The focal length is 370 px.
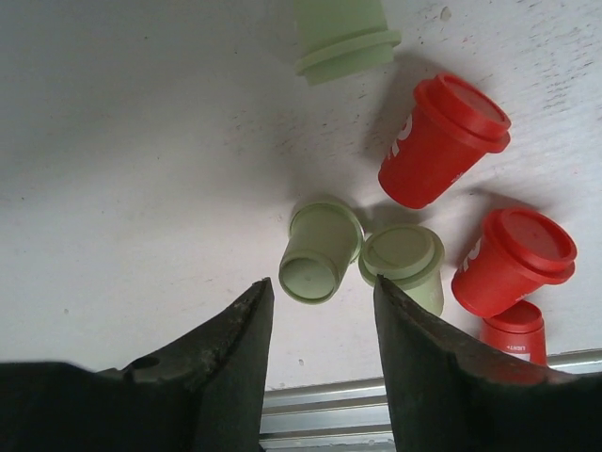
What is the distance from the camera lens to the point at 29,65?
168 mm

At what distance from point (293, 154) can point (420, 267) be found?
7.3 centimetres

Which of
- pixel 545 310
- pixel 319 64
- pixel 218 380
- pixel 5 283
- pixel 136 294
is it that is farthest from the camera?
pixel 5 283

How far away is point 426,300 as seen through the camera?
15.7cm

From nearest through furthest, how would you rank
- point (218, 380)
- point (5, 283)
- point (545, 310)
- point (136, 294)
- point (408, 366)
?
point (218, 380) < point (408, 366) < point (545, 310) < point (136, 294) < point (5, 283)

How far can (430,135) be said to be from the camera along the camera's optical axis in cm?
12.0

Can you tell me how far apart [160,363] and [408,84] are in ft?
0.412

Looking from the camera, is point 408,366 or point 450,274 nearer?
point 408,366

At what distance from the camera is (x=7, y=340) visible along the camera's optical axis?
0.972 ft

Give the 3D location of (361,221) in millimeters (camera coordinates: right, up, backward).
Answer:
(28, 3, -174)

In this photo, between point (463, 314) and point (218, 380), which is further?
point (463, 314)

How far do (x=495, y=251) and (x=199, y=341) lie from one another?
0.369 feet

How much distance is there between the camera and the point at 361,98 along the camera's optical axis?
5.73 inches

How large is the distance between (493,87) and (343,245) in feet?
0.268

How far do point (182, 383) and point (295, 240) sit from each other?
3.88 inches

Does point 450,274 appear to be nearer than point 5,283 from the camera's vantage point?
Yes

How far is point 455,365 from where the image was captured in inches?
2.59

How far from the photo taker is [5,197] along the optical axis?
21.5 cm

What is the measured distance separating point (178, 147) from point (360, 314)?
0.129 m

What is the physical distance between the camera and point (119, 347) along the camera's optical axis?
10.58 inches

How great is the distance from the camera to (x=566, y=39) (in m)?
0.122

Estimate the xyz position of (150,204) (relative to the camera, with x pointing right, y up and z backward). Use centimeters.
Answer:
(-8.0, 1.2, -19.5)

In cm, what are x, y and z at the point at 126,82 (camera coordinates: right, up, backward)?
(-7.8, 6.4, -16.3)
